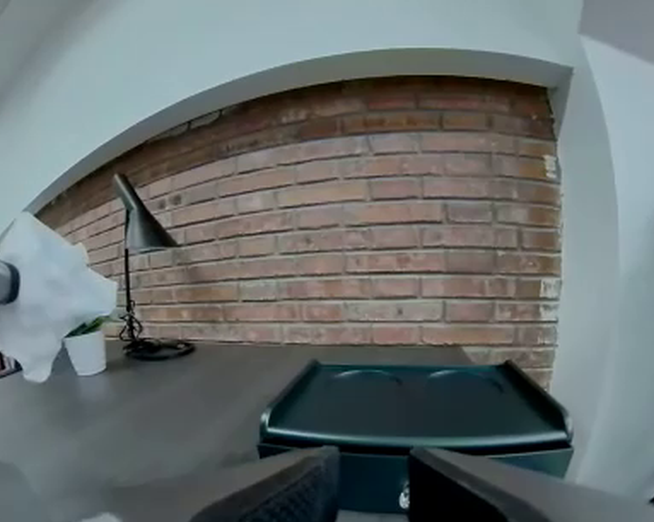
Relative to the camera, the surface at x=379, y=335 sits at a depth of 61.0 cm.
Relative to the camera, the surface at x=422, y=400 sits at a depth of 20.0 cm.
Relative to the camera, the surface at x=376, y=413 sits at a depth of 18.7 cm.
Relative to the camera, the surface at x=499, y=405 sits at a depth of 17.0 cm.
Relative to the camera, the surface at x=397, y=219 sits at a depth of 61.2 cm.
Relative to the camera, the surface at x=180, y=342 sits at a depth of 73.3 cm.
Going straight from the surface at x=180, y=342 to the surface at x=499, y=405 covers 83.7 cm.
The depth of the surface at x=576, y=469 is 28.5 cm.
